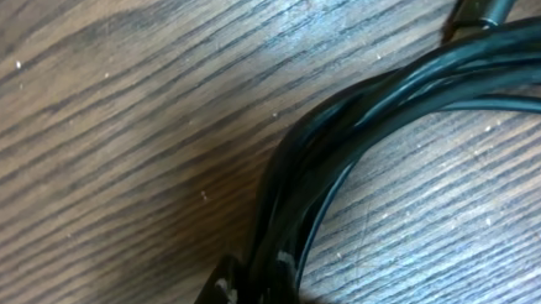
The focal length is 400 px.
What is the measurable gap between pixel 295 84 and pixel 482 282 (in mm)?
75

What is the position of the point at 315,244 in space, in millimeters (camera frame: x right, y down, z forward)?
(13, 26, 115)

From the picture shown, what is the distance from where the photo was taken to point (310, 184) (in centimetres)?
9.7

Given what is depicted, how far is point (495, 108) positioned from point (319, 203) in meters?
0.05

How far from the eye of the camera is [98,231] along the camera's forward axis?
11.8 centimetres

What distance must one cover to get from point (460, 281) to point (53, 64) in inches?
5.11

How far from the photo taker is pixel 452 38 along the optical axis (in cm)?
10.2

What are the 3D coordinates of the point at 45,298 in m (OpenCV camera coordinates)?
(-0.069, 0.045, 0.122)

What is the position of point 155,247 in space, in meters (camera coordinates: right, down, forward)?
(-0.034, 0.028, 0.118)

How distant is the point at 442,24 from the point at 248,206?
0.07 metres

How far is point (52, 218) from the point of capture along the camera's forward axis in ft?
0.39

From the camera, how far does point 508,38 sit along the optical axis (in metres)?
0.09

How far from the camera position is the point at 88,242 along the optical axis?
11.8 centimetres

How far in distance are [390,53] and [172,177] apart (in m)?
0.07

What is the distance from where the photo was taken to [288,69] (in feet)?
0.35

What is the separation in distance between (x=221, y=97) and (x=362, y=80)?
38 millimetres

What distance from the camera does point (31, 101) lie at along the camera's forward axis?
0.371 feet

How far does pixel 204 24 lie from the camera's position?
0.11m
